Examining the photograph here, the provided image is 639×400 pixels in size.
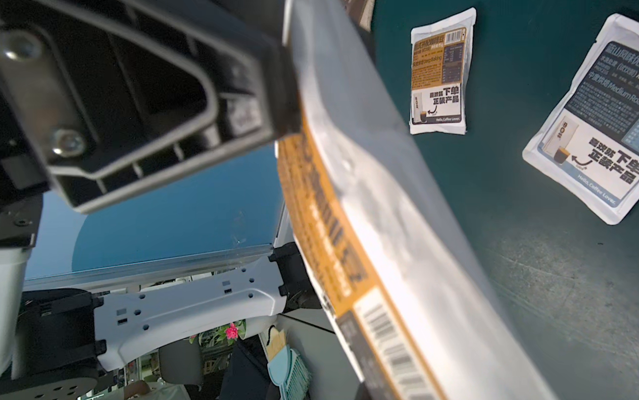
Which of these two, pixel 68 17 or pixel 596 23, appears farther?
pixel 596 23

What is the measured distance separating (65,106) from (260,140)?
43mm

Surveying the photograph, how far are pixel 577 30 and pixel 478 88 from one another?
10.0cm

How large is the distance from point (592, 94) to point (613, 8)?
6.2cm

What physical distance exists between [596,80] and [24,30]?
334 millimetres

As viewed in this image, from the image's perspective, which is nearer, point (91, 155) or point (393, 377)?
point (393, 377)

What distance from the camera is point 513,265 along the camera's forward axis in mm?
311

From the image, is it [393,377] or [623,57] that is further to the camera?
[623,57]

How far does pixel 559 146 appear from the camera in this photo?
26.8cm

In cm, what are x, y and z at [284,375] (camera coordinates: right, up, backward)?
(-7.9, -40.1, -81.4)

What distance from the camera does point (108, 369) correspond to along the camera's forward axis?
369 millimetres

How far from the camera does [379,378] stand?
0.068 meters

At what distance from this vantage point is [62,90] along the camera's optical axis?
0.081 m

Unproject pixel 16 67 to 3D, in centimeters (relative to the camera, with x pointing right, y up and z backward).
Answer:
(-6.0, 2.5, -7.8)

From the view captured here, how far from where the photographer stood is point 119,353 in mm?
371

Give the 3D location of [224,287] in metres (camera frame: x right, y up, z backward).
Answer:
(-0.113, -0.101, -0.425)

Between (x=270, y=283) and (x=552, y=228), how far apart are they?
33.2cm

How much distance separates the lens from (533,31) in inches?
11.45

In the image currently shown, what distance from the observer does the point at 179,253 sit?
80.1cm

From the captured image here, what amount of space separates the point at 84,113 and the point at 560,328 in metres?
0.357

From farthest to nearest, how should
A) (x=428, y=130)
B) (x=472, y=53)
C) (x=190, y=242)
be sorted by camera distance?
(x=190, y=242) > (x=428, y=130) > (x=472, y=53)

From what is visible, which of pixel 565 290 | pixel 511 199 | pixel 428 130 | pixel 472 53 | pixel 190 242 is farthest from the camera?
pixel 190 242

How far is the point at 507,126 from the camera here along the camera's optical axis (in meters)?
0.315
